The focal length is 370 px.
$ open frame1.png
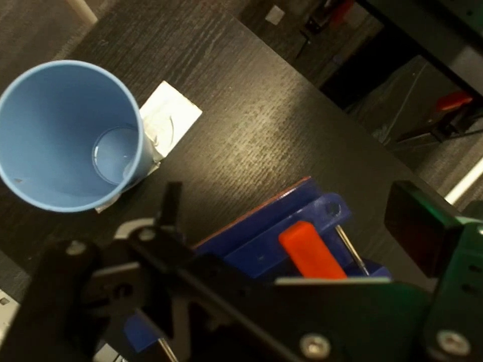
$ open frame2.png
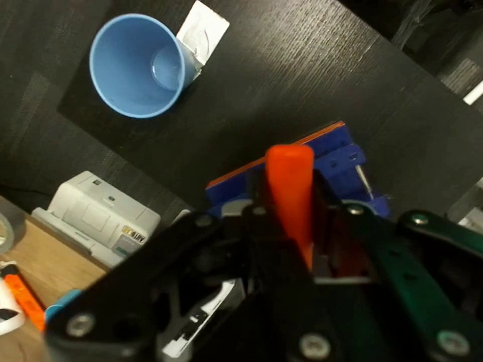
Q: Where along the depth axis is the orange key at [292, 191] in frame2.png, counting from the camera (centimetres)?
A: Roughly 15.6cm.
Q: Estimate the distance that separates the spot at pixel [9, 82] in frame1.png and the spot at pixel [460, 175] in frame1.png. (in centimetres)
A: Around 173.1cm, point to point.
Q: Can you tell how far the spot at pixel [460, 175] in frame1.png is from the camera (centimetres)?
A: It's roughly 144.7cm from the lens.
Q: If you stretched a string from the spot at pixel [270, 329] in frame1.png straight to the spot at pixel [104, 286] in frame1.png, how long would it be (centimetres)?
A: 5.0cm
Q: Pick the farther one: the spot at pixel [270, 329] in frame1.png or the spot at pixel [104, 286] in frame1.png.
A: The spot at pixel [104, 286] in frame1.png is deeper.
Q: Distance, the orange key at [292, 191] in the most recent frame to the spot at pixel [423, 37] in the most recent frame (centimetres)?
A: Roughly 148.4cm.
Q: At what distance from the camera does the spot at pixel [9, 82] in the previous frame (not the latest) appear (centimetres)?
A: Its depth is about 131.1cm.
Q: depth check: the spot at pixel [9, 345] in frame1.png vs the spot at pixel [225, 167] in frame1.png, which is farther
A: the spot at pixel [225, 167] in frame1.png
